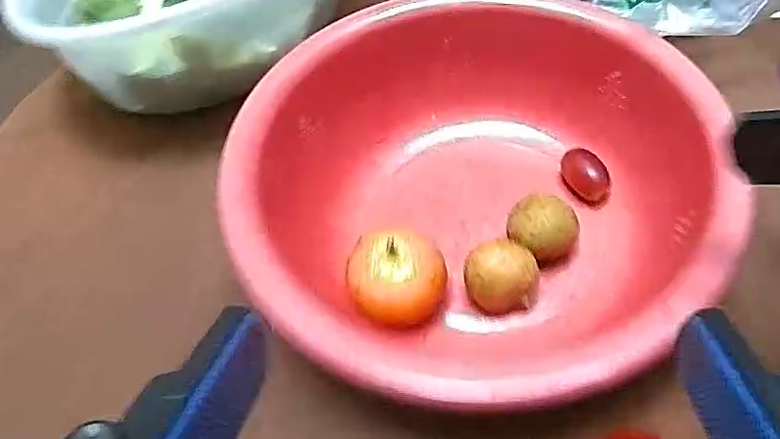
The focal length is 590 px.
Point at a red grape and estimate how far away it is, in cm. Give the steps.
Pixel: (585, 176)
Edge pixels: (566, 153), (606, 202)
Size in the image = sqrt((606 - 566)^2 + (202 - 153)^2) = 63 px
True size ≈ 2.8 cm
Depth = focal length * true size / size in the image = 590 * 2.8 / 63 = 26.2 cm
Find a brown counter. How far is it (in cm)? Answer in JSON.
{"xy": [11, 262], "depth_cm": 23.3}
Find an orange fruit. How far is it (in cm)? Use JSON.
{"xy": [395, 279], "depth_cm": 20.5}
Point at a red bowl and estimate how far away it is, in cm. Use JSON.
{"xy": [337, 118], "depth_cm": 25.6}
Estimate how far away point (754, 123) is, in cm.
13.7
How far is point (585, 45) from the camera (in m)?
0.265
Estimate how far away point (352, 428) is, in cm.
19.3
